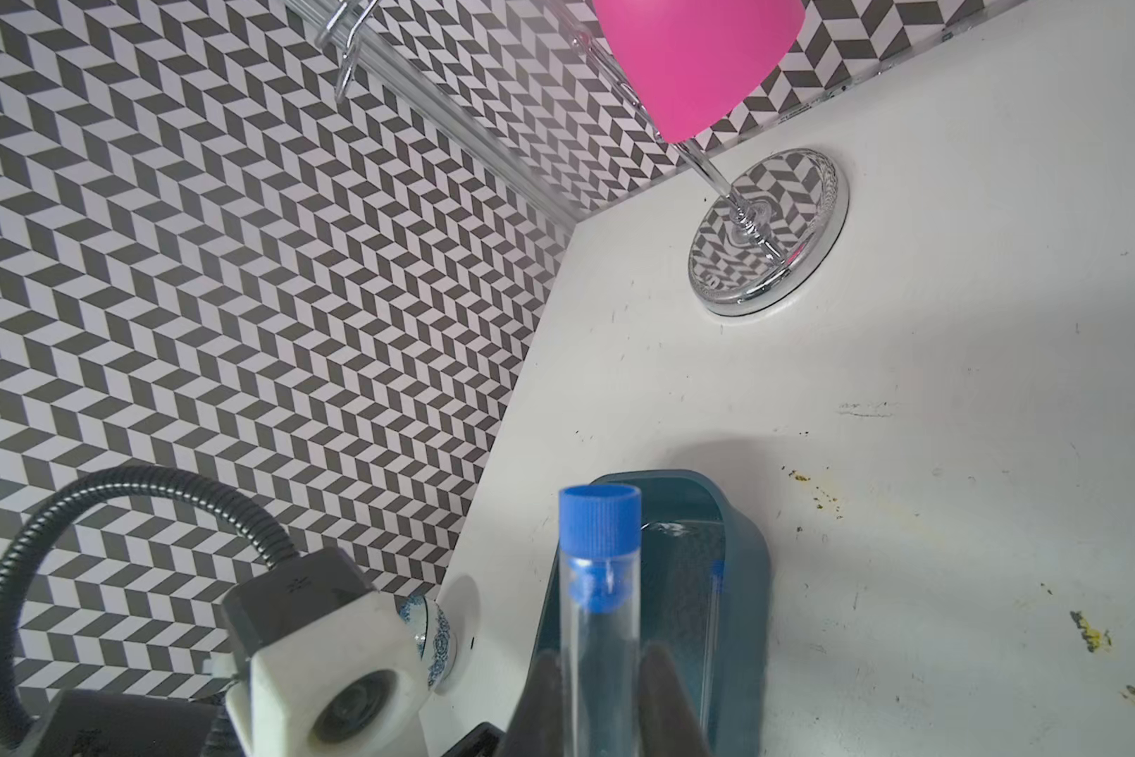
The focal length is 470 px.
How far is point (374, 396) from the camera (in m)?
0.63
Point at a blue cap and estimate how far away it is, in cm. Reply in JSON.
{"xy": [598, 509], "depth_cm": 8.0}
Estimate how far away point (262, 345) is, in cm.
55.7
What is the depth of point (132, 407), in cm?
49.2
